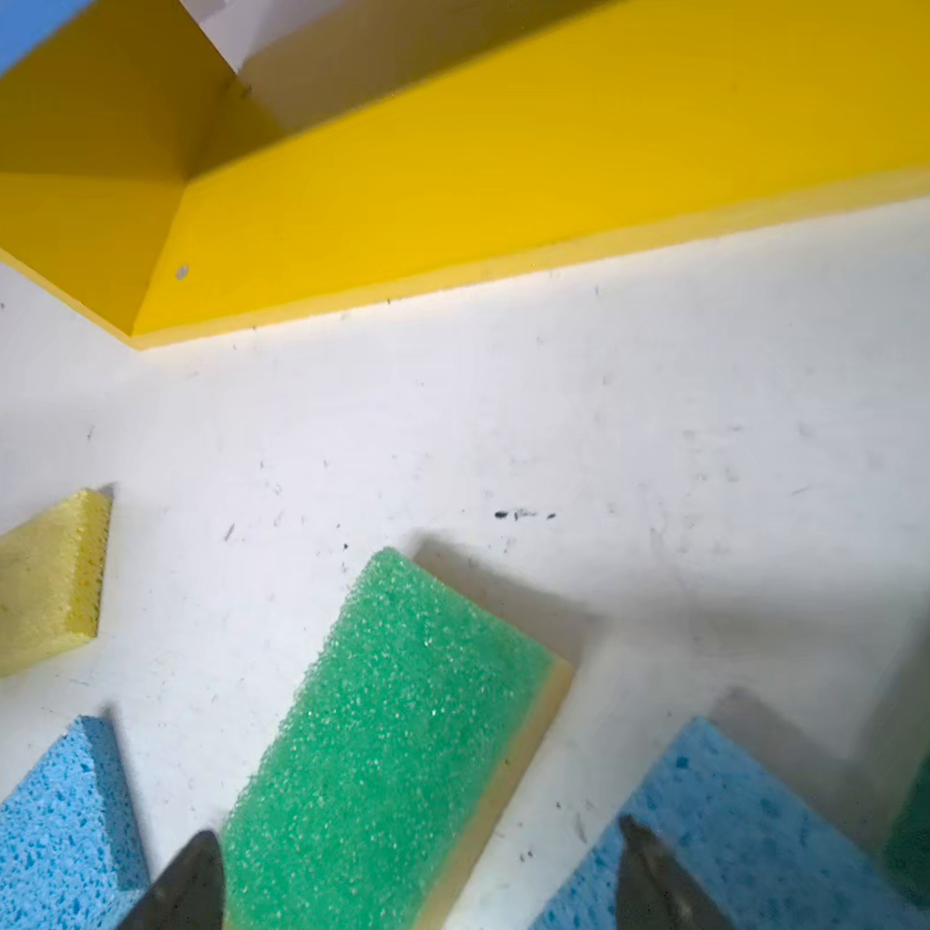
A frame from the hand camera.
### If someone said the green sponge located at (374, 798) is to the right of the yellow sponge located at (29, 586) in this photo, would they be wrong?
no

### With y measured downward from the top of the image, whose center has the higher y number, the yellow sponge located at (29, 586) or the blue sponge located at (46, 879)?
the blue sponge

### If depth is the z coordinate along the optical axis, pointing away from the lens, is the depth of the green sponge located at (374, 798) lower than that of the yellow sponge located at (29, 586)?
yes

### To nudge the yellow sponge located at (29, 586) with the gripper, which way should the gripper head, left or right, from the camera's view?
left

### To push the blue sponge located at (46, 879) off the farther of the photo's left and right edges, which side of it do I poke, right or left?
left

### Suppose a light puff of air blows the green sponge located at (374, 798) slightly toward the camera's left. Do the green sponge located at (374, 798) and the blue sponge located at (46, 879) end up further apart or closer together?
closer together

